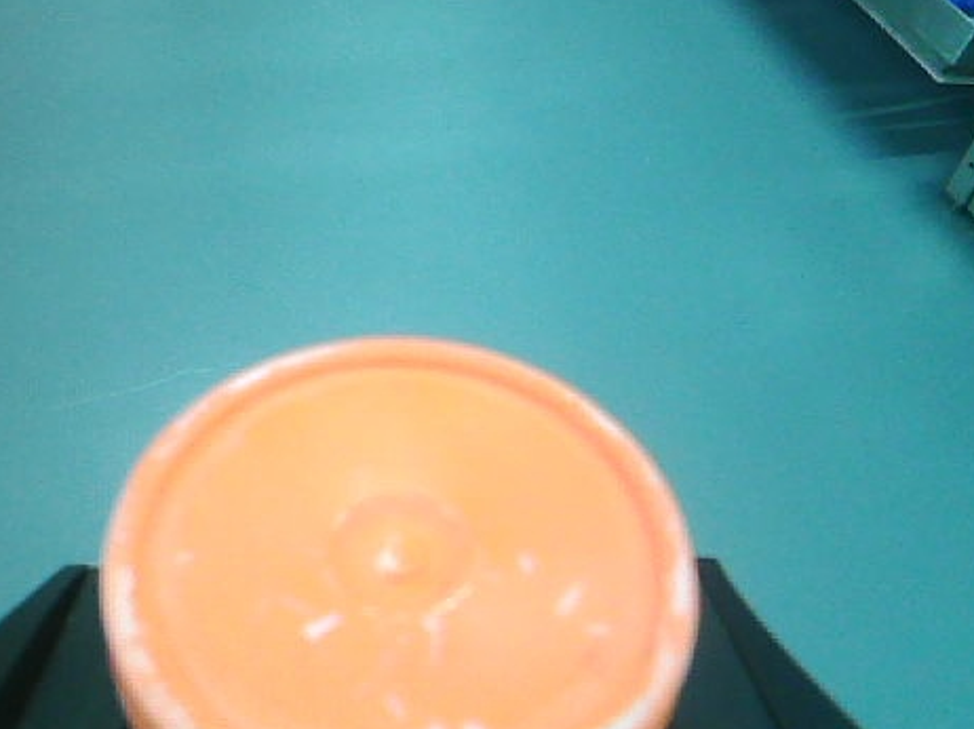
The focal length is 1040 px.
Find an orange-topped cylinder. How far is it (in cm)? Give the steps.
Location: (399, 574)
Edges: (104, 612), (696, 612)
Size in the image = 696 - 104 = 592 px
Actual size: about 5.3 cm
Depth = focal length * actual size / size in the image = 1040 * 5.3 / 592 = 9.3 cm
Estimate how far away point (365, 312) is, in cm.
157.2
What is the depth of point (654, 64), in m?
2.069
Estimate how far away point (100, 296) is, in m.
1.581
